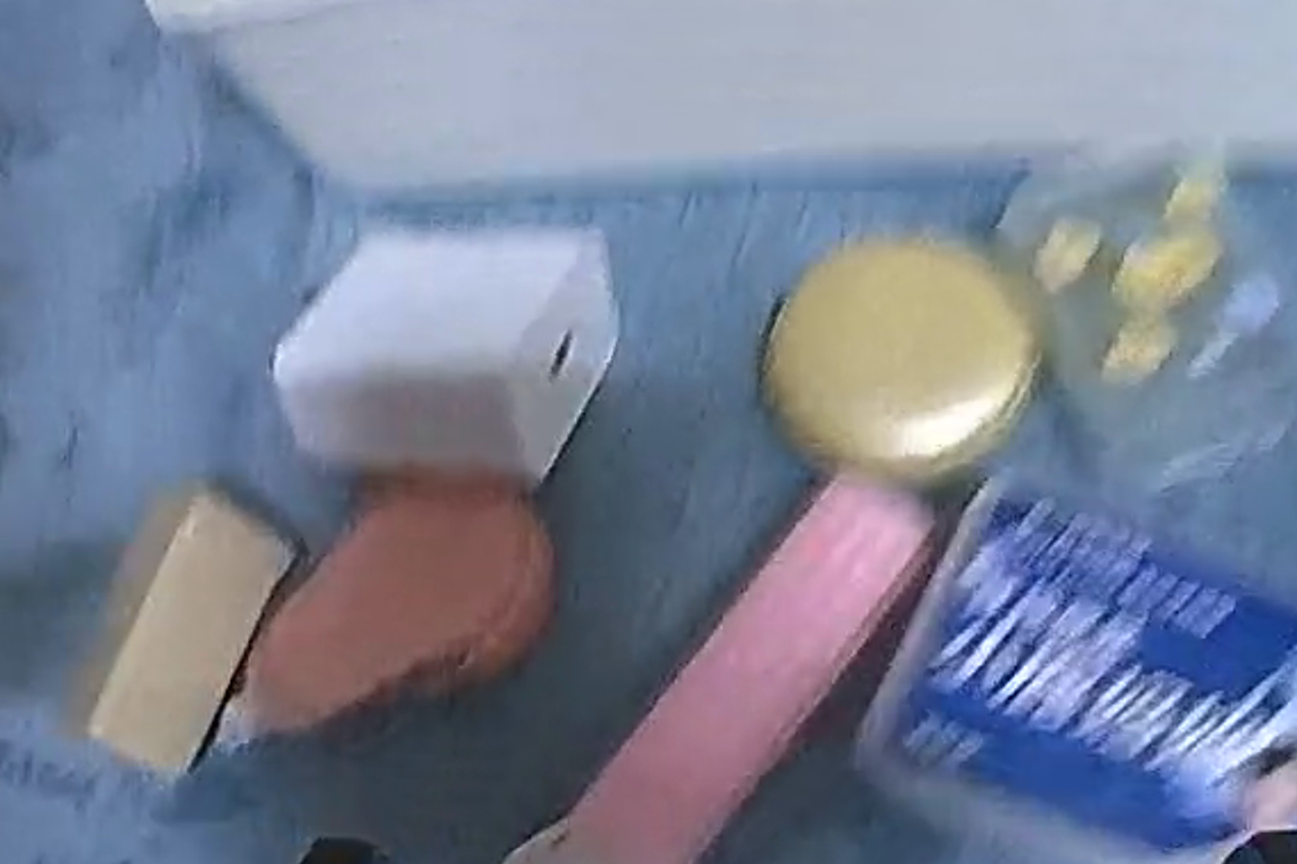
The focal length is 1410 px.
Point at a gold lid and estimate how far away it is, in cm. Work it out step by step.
Location: (906, 356)
Edges: (768, 332), (1037, 384)
Apparent span = sqrt((1037 - 768)^2 + (384 - 332)^2) = 274 px
Real span ≈ 5.5 cm
Depth = focal length * real span / apparent span = 1410 * 5.5 / 274 = 28.3 cm
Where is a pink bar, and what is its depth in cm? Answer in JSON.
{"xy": [741, 705], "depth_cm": 24.7}
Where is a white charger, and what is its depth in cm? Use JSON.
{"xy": [457, 352], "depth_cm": 26.2}
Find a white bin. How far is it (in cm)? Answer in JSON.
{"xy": [867, 67], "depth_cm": 27.8}
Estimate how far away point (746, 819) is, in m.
0.258
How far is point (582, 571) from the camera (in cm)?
28.5
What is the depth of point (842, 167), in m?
0.313
